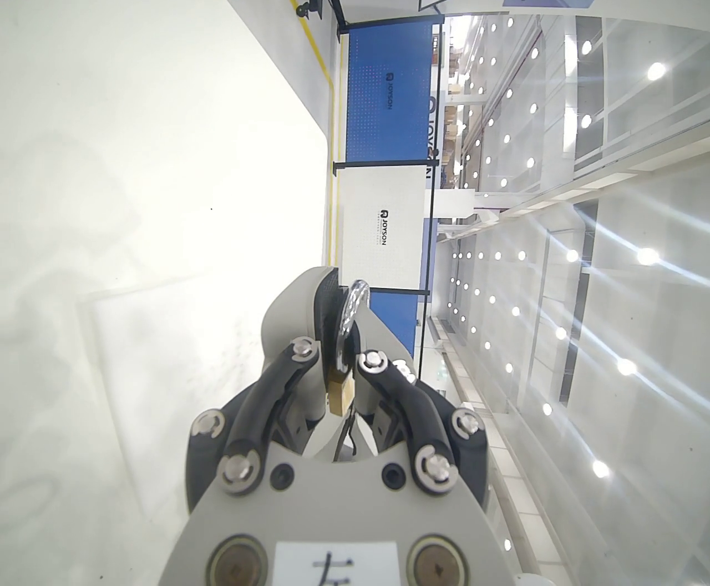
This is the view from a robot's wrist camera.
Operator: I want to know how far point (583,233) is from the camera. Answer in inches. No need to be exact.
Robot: 144 in.
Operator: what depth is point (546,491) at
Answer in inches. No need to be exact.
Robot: 149 in.
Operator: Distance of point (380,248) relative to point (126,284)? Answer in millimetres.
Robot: 2907 mm.
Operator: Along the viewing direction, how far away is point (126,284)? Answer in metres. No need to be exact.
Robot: 0.19 m.
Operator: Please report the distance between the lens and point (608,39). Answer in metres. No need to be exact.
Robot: 2.79 m.
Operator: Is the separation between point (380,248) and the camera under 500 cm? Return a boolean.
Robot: True
